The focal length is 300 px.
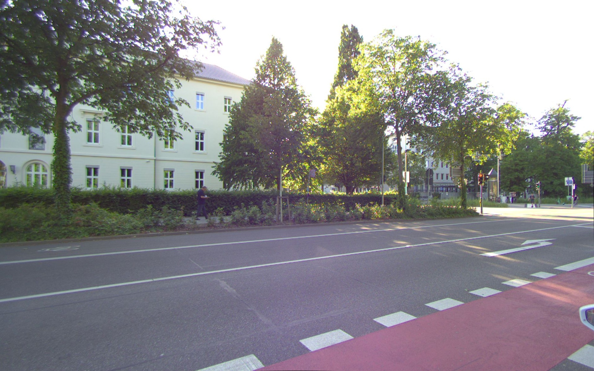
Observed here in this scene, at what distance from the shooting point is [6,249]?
7.88 meters

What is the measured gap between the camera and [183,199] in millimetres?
17553

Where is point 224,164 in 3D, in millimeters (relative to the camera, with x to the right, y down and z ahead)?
(-5721, -1747, 23286)

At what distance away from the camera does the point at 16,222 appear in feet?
30.9

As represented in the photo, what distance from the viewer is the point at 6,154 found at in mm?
24635

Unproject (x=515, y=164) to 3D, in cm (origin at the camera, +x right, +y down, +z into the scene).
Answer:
(3790, -383, 5348)

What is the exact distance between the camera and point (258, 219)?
14595 mm

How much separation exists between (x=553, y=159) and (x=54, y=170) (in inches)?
2601

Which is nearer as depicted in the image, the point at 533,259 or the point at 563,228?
the point at 533,259

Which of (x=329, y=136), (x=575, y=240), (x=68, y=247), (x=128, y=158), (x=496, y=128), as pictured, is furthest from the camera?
(x=128, y=158)

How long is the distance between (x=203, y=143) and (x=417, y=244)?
94.2 feet

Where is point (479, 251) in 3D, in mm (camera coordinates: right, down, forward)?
(4404, 1497, 7421)

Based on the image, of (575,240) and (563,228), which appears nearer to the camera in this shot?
(575,240)

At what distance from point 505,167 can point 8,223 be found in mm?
65398

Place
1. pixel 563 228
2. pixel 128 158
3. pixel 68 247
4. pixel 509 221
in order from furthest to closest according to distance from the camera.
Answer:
pixel 128 158 > pixel 509 221 > pixel 563 228 > pixel 68 247

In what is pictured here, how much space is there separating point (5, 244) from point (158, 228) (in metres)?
4.18

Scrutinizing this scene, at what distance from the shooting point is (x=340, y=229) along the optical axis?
12079 mm

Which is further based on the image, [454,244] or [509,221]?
[509,221]

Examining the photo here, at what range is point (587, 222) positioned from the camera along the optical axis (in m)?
13.8

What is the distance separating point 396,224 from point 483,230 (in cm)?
346

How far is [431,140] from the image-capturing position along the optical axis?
73.6ft

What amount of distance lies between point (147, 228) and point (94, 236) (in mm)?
1679

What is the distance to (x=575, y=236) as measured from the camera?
9.83 meters
